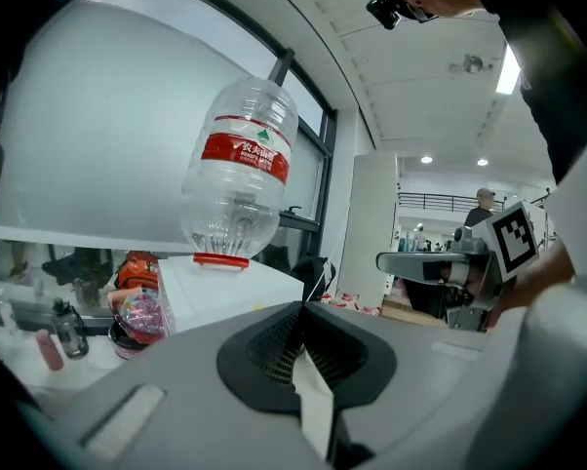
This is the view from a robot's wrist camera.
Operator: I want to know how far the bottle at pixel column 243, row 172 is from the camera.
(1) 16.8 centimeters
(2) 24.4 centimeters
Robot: 2
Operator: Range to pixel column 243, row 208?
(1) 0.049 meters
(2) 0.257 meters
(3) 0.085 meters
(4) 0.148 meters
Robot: 2
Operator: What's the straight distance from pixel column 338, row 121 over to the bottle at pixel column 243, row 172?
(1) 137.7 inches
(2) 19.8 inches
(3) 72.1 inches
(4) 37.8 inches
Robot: 3
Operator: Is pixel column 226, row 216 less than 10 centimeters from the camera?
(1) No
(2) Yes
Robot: 1
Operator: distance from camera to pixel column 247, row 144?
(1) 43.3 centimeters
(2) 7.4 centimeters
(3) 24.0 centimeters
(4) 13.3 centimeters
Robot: 3
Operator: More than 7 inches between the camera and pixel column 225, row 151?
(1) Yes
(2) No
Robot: 1
